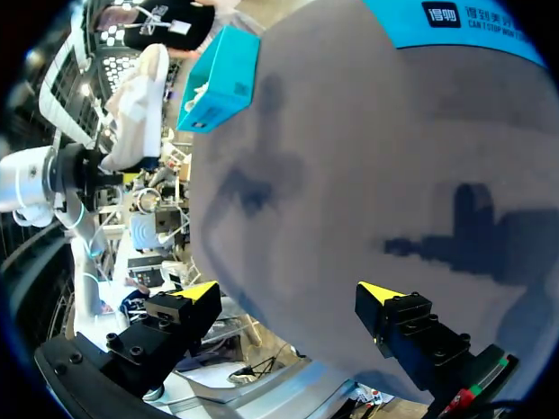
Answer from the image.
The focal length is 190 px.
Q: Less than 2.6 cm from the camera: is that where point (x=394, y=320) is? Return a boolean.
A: false
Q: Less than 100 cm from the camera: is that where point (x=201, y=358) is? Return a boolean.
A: false
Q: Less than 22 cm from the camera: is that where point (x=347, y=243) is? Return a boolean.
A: false
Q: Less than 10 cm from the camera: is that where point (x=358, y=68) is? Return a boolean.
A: false
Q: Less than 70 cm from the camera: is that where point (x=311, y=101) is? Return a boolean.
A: true
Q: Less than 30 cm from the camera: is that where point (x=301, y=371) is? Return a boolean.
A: false
